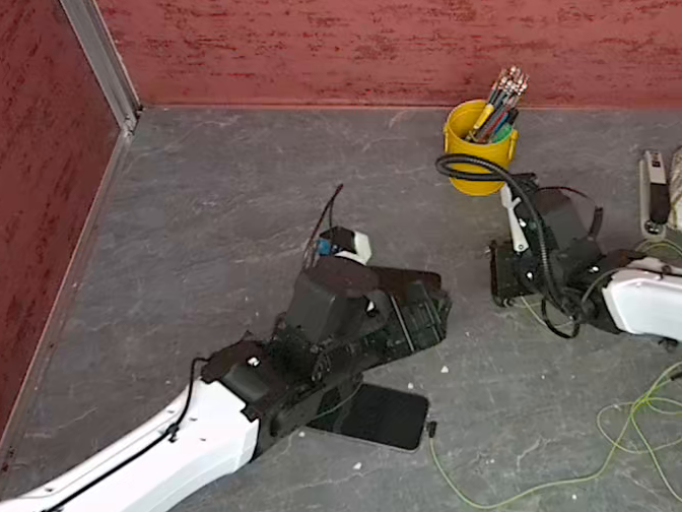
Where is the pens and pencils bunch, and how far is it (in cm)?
(496, 120), 104.9 cm
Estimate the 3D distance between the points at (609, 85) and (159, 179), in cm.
74.3
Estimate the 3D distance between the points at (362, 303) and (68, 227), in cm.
67.4
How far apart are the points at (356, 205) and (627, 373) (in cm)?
45.6
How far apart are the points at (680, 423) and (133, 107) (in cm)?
98.8
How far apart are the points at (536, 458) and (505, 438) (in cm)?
4.2
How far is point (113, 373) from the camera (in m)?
0.944
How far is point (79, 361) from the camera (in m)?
0.953
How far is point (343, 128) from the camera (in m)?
1.224
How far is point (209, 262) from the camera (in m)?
1.054
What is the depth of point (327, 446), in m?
0.885
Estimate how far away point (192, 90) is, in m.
1.247
